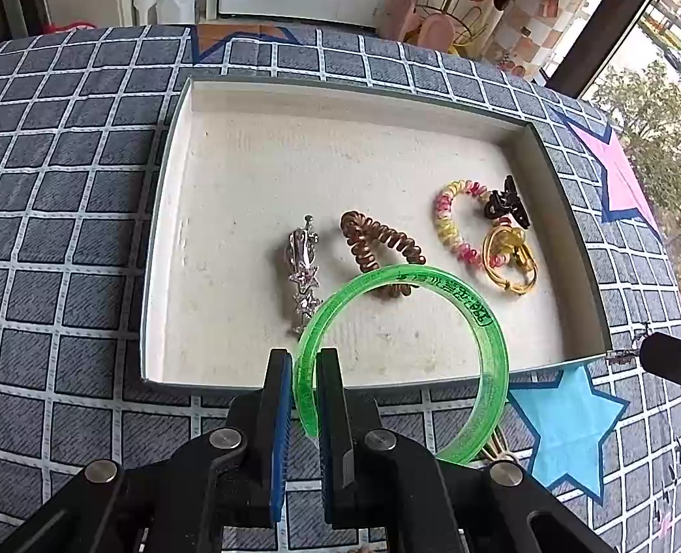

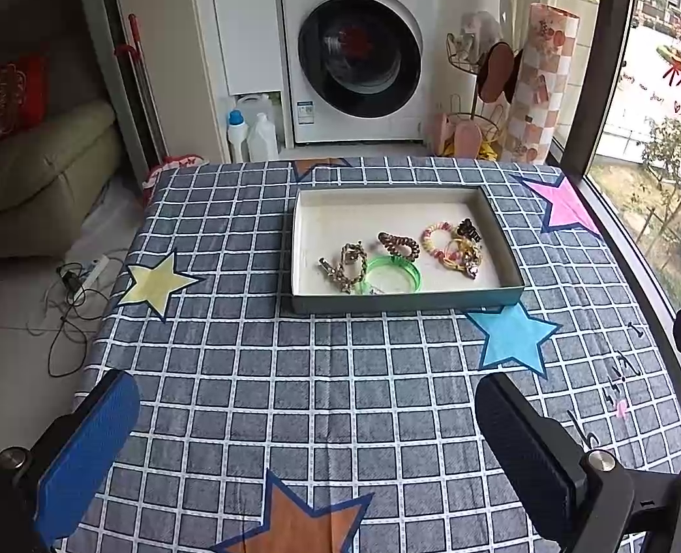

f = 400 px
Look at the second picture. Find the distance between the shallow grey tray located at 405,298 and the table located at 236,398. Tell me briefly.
Best guess: 22.3 cm.
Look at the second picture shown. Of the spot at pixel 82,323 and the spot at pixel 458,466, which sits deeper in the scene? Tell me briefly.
The more distant is the spot at pixel 82,323.
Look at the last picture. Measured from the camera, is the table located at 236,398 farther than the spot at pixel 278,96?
No
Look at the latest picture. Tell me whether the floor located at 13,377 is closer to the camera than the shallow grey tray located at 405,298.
No
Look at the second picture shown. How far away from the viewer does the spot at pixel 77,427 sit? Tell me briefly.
Depth: 7.3 cm.
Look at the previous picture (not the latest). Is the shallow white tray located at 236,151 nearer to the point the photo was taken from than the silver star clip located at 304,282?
No
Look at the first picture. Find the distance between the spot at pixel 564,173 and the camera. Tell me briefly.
It's roughly 35.3 cm from the lens.
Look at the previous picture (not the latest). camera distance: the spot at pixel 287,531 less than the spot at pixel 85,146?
Yes
